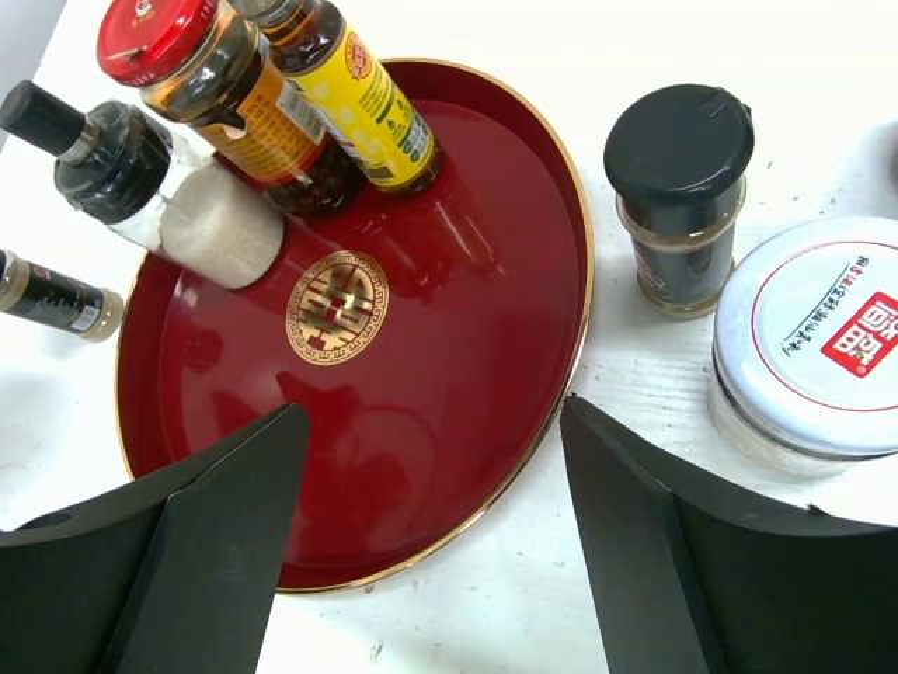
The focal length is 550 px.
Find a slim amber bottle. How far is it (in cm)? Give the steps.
Position in the image: (319, 52)
Edges: (315, 105), (375, 57)
Span in the image = sqrt((375 - 315)^2 + (105 - 57)^2) = 77 px
Real span: about 3.5 cm
Depth = focal length * real span / span in the image = 550 * 3.5 / 77 = 25.0 cm
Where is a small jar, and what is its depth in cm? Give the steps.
Position in the image: (42, 295)
Edges: (45, 325), (65, 275)
Span in the image = sqrt((65 - 45)^2 + (325 - 275)^2) = 54 px
Real span: about 3.6 cm
Depth = focal length * real span / span in the image = 550 * 3.6 / 54 = 36.7 cm
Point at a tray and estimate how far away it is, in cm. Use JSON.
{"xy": [431, 372], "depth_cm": 28.1}
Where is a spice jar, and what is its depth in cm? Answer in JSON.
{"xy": [681, 146], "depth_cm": 15.6}
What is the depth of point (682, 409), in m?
0.232
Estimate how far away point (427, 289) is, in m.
0.296
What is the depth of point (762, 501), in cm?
7.8
